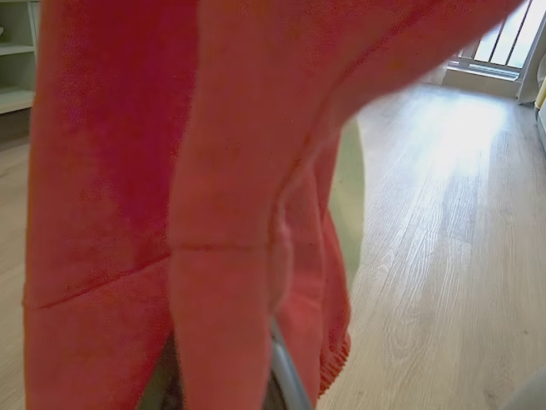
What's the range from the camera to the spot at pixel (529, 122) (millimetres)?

2727 millimetres

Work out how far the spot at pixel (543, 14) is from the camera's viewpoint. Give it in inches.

123.5 inches

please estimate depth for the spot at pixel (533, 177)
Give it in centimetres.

183.9 centimetres

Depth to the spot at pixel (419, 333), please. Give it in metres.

0.899 metres

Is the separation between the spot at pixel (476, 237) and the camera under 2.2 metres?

Yes

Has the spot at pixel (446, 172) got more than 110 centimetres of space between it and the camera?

Yes

